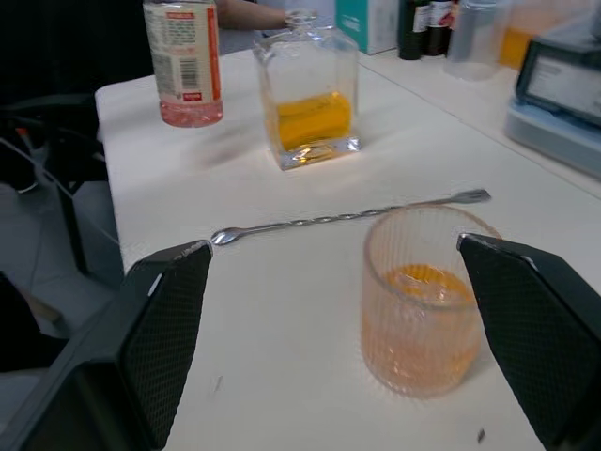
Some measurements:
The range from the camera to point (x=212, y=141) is 44.1 cm.
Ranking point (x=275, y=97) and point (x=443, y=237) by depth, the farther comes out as point (x=275, y=97).
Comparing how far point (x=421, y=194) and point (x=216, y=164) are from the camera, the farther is point (x=216, y=164).
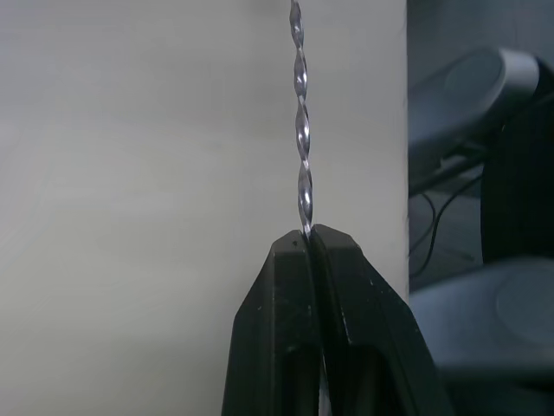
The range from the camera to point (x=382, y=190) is 14.1 cm.
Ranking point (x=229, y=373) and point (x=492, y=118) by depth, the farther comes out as point (x=492, y=118).
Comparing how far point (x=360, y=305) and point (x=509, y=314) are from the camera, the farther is point (x=509, y=314).
